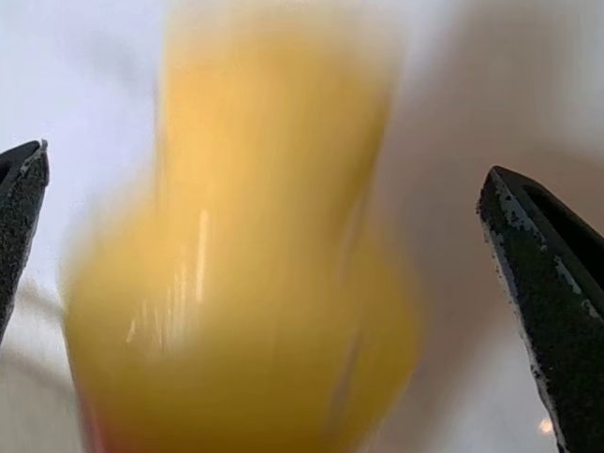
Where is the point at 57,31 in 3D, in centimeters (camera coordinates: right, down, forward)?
(-8.1, -6.5, 18.8)

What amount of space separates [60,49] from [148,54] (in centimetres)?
3.6

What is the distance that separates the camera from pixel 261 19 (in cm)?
16.1

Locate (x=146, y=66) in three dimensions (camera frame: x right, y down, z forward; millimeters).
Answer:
(-49, -50, 184)

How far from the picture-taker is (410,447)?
0.783 feet

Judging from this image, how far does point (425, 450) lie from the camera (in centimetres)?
23.7

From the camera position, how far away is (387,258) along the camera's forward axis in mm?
193

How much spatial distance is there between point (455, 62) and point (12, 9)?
0.14 meters

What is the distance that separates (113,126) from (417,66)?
0.345ft

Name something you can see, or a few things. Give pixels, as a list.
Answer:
- yellow-capped bottle [241, 261]

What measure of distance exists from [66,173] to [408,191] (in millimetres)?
131

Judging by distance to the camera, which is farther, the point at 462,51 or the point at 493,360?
the point at 493,360

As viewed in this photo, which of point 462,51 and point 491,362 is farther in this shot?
point 491,362

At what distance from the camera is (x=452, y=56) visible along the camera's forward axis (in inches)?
5.97

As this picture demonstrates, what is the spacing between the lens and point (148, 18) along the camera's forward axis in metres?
0.17

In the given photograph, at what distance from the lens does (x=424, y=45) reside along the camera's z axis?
0.500 ft

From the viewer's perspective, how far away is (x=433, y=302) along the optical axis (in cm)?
19.7
